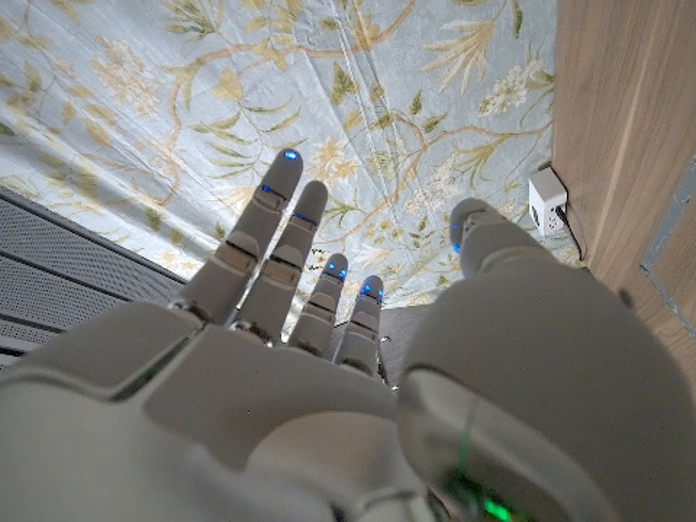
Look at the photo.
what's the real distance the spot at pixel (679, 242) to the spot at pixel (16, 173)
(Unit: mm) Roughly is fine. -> 924 mm
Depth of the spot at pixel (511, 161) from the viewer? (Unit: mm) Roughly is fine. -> 682 mm
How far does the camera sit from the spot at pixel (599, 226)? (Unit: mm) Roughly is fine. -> 608 mm
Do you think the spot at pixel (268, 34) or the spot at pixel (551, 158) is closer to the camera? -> the spot at pixel (268, 34)
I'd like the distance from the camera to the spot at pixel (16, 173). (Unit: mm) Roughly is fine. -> 473 mm
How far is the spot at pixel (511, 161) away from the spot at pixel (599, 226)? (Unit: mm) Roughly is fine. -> 190 mm
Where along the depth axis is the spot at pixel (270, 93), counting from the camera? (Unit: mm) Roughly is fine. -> 469 mm
